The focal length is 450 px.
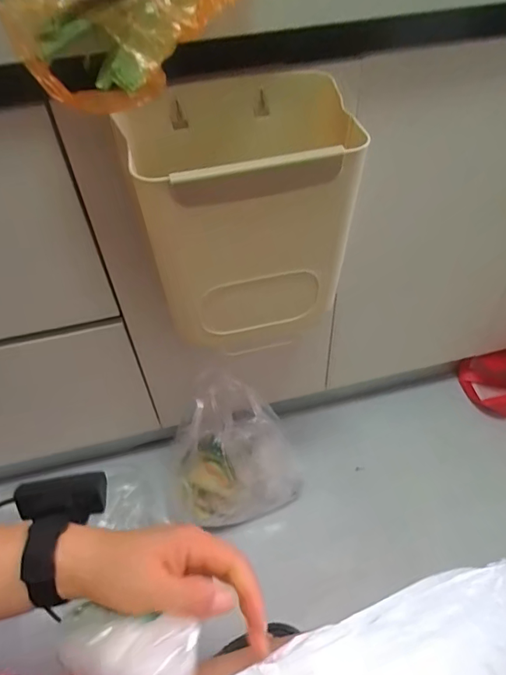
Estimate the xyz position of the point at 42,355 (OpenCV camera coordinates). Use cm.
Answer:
(-33.6, 2.8, 72.0)

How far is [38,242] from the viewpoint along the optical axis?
24.20 inches

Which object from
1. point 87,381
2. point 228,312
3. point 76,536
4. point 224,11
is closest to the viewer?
point 76,536

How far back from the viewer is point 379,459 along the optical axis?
991 millimetres

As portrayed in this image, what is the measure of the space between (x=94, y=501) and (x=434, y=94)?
2.021 ft

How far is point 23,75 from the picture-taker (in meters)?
0.395

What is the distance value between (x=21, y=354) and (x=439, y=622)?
2.129 feet

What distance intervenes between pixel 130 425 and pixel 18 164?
20.38 inches

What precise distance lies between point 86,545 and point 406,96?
1.983ft

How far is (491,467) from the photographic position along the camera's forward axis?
0.906 metres

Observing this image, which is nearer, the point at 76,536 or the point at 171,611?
the point at 171,611

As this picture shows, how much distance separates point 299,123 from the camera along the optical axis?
0.543 metres

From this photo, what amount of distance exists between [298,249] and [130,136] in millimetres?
204

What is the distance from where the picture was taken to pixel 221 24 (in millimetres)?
413

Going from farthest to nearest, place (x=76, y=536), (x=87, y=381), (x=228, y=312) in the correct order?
(x=87, y=381) → (x=228, y=312) → (x=76, y=536)

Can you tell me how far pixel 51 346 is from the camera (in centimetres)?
71.2

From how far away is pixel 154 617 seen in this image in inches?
11.90

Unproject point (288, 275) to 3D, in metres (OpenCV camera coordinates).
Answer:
(0.039, -0.067, 0.490)

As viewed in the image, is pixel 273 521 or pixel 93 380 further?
pixel 273 521

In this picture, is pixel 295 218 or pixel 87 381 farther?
pixel 87 381

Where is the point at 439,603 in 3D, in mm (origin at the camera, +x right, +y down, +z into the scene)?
(154, 220, 374)

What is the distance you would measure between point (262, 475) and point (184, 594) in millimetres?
551

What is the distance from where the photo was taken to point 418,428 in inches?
39.21
